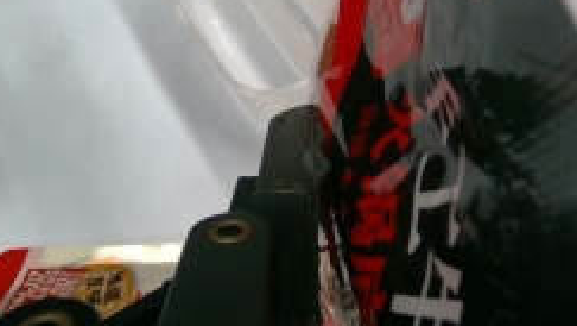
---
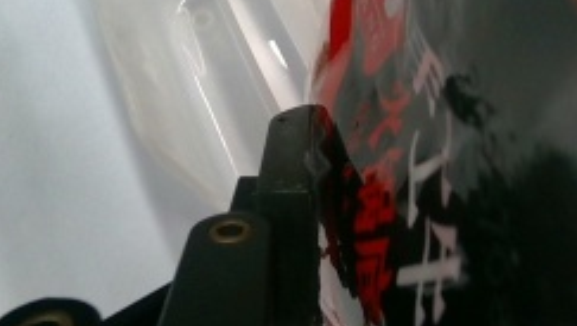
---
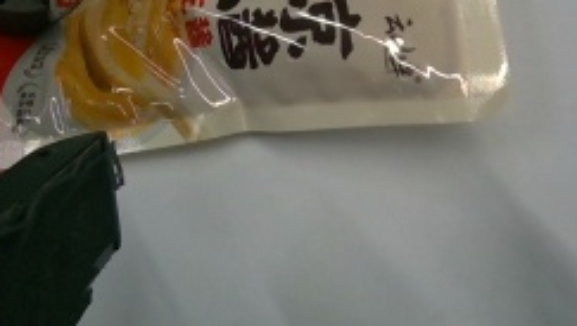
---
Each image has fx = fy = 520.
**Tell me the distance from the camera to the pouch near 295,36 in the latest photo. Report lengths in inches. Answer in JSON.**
{"value_in": 5.2}

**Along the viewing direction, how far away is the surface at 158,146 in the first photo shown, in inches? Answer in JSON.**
{"value_in": 10.5}

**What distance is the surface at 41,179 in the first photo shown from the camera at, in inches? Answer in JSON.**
{"value_in": 10.7}

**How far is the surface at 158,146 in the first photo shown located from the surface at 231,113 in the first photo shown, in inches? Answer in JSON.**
{"value_in": 1.6}

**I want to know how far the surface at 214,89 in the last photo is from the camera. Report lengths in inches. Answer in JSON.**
{"value_in": 5.3}

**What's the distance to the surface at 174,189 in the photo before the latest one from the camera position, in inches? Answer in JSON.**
{"value_in": 9.0}

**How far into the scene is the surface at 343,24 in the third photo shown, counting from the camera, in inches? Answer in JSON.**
{"value_in": 5.2}

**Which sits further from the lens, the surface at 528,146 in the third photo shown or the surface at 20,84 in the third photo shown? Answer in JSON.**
{"value": "surface at 20,84 in the third photo shown"}

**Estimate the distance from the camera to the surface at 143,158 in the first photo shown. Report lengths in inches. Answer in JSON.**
{"value_in": 10.5}

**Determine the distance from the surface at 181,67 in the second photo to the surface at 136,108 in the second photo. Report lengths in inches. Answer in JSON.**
{"value_in": 1.1}

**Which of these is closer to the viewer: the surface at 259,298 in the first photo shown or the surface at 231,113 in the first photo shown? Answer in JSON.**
{"value": "surface at 259,298 in the first photo shown"}

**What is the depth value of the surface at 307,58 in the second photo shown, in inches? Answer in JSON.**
{"value_in": 9.6}

